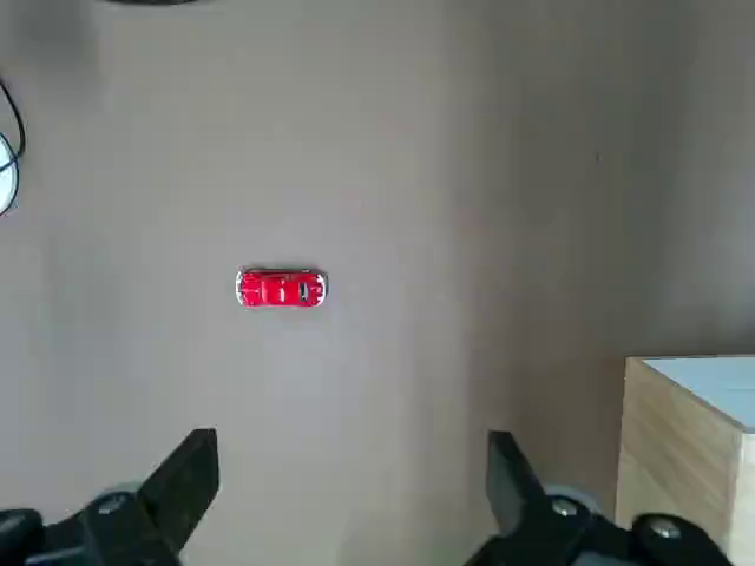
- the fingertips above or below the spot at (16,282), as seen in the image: below
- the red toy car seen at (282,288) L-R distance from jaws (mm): left 122
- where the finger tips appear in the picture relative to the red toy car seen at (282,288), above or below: below
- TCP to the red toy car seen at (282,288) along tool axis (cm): 42.7
